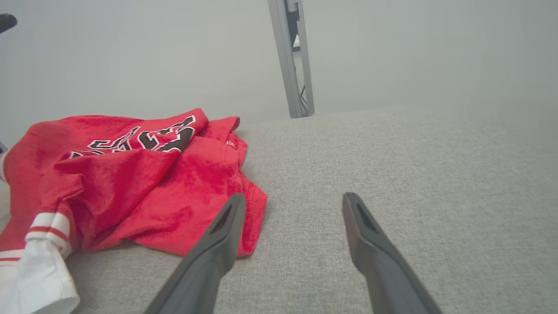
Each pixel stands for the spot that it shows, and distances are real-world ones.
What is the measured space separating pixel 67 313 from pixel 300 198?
0.180 m

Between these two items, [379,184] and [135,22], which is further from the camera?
[135,22]

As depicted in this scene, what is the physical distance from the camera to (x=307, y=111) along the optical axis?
0.661m

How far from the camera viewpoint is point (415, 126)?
285 mm

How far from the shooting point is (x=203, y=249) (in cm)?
7.4

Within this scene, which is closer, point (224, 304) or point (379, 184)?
point (224, 304)

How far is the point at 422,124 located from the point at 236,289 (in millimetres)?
274

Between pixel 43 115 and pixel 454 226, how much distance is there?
983 mm

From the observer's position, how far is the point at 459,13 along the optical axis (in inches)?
19.55

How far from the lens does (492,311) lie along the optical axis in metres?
0.111

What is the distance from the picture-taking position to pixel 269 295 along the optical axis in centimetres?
14.0

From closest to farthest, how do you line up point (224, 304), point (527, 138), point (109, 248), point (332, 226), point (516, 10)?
point (224, 304)
point (332, 226)
point (109, 248)
point (527, 138)
point (516, 10)

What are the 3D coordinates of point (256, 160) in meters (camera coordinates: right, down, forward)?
(-0.025, 0.005, 0.275)

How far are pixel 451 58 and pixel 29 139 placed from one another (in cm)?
73.3

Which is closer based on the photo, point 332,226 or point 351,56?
point 332,226

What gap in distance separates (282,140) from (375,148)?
4.48 inches

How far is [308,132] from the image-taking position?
0.317m

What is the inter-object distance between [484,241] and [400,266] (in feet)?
0.424

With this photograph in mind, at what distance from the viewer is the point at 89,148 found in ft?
1.026

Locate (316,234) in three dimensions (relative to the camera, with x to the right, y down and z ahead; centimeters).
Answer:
(2.7, 5.7, 17.1)

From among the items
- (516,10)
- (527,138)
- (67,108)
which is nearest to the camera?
(527,138)

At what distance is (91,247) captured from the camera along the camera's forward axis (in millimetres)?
197

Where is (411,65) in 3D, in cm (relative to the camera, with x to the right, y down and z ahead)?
(30.7, -21.2, 56.1)
